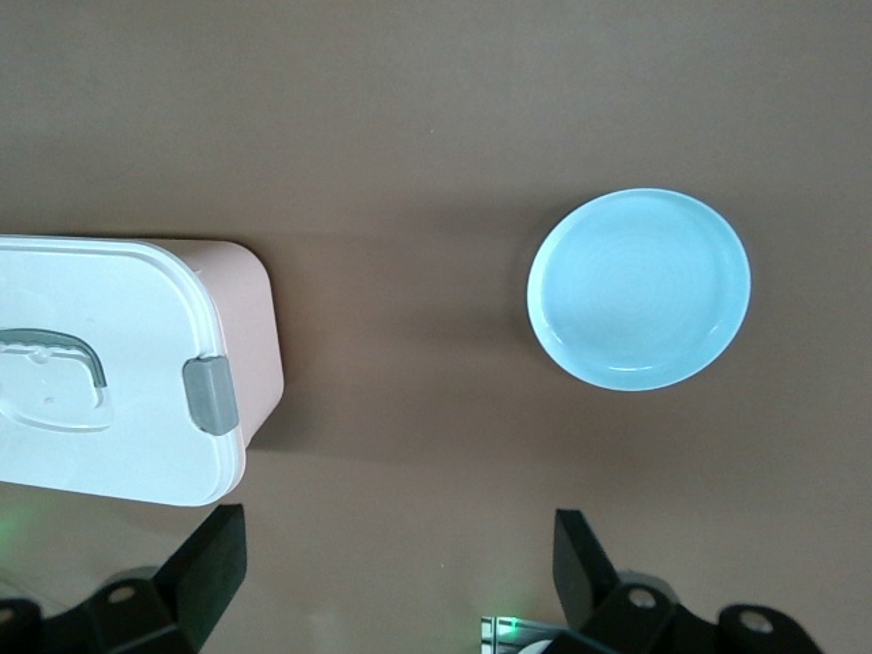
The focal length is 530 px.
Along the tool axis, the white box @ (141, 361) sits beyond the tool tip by 258 millimetres.
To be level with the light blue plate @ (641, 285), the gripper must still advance 311 millimetres.
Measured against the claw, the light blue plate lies right.
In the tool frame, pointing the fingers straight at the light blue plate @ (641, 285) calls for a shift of 193 millimetres right and 63 millimetres up.
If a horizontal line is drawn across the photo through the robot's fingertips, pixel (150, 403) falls above it.
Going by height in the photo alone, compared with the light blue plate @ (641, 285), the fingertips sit lower.
